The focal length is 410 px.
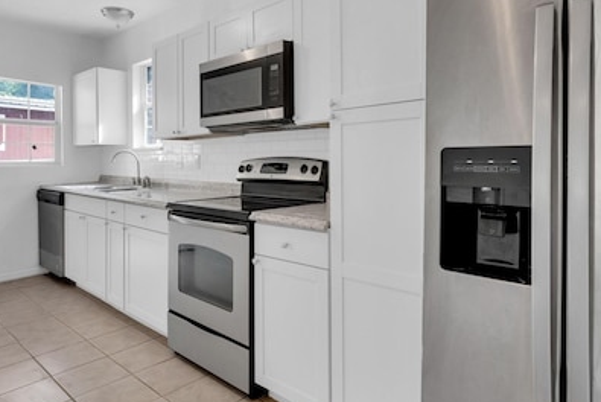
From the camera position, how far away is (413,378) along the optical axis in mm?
1586

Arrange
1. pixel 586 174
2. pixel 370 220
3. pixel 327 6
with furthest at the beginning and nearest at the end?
pixel 327 6, pixel 370 220, pixel 586 174

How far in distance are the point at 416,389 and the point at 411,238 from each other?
0.56 m

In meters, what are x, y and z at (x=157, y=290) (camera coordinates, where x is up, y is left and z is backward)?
(-0.62, 1.01, -2.89)

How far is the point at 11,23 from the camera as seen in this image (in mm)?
4162

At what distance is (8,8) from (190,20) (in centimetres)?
176

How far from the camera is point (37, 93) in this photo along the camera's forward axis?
449 cm

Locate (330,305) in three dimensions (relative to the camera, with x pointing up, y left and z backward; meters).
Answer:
(-0.46, -0.13, -1.84)

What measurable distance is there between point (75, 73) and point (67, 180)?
4.09ft

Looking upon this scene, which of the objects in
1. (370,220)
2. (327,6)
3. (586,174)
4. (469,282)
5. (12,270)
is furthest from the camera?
(12,270)

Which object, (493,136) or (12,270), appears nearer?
(493,136)

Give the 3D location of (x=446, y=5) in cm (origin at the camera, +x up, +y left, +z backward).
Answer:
(58, -43, -122)

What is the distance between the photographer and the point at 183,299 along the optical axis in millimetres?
2577

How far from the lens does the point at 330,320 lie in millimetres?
1846

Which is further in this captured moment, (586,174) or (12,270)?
(12,270)

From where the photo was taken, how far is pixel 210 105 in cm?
282

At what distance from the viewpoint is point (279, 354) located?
2073 millimetres

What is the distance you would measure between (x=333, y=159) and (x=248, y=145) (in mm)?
1523

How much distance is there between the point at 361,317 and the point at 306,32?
1.54 m

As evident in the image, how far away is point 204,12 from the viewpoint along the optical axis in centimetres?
363

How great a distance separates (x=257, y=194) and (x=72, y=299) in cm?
226

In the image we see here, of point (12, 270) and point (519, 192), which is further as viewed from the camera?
point (12, 270)

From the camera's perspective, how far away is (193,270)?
8.25 ft
